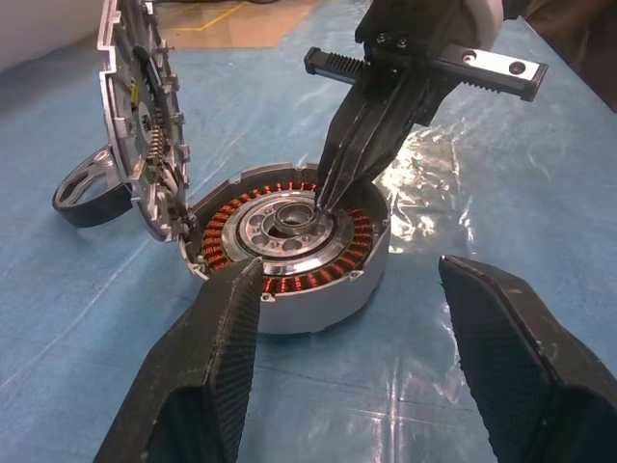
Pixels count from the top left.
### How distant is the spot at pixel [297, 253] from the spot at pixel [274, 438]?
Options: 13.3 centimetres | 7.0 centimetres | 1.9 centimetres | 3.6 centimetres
7.0 centimetres

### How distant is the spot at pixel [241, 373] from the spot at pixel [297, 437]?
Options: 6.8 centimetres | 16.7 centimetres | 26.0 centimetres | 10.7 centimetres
6.8 centimetres

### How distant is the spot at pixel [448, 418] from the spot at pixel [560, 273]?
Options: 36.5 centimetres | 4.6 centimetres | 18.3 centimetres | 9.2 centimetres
9.2 centimetres

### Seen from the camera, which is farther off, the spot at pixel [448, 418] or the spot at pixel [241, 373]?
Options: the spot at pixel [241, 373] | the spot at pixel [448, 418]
the spot at pixel [448, 418]

